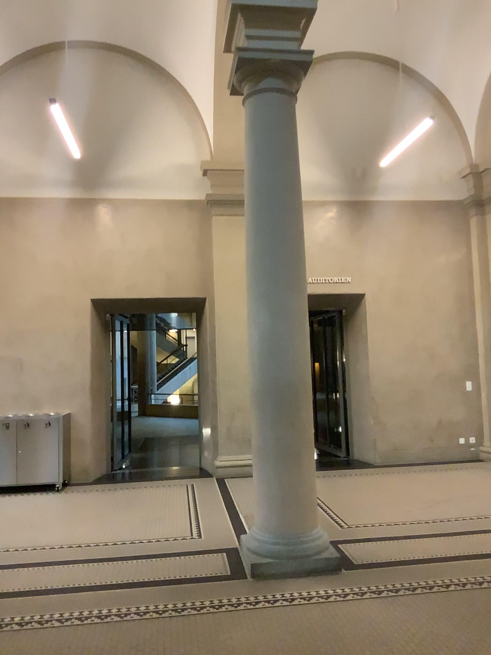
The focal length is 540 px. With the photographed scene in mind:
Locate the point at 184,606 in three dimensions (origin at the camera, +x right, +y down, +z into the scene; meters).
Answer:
(-0.40, 1.90, 3.61)

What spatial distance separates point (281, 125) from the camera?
4.64 meters

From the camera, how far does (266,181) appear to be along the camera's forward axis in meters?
4.57

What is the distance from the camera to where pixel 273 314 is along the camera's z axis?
175 inches

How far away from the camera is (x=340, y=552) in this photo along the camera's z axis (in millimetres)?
4484

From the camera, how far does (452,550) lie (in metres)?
4.45

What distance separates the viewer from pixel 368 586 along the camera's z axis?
3.80 metres

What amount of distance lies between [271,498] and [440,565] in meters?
1.37

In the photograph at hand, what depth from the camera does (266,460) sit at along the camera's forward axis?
4.42 meters

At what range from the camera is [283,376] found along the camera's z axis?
4.38 m

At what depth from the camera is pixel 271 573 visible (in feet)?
13.4

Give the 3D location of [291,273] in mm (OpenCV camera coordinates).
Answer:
(388, -383, 4469)

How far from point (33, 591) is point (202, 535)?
5.29ft

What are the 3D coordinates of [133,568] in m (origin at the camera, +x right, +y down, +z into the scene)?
(-0.87, 1.93, 4.24)
